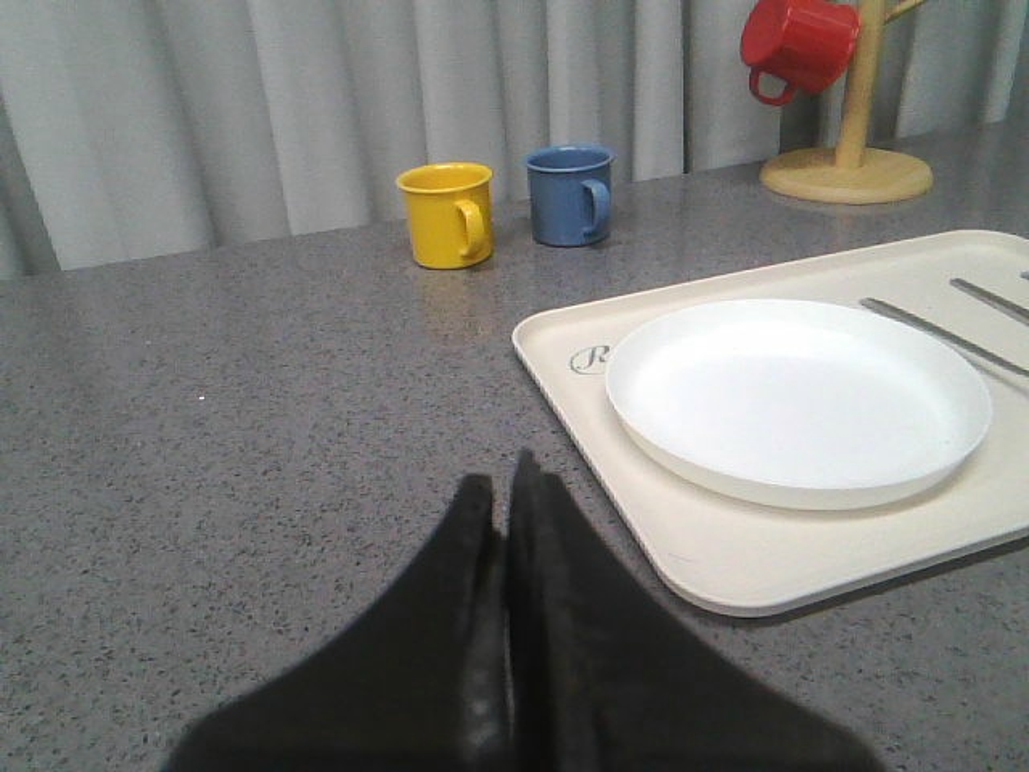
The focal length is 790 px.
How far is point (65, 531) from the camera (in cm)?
37.6
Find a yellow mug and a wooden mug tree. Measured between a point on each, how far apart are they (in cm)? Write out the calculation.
Yellow mug: pixel (444, 193), depth: about 60.0 cm
Wooden mug tree: pixel (852, 172), depth: about 73.9 cm
Gap across the image: about 37.1 cm
Depth gap = 73.9 - 60.0 = 13.9 cm
Straight-line distance = sqrt(gap across the image^2 + depth gap^2) = sqrt(37.1^2 + 13.9^2) = 39.6 cm
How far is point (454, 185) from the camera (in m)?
0.659
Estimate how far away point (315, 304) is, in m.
0.591
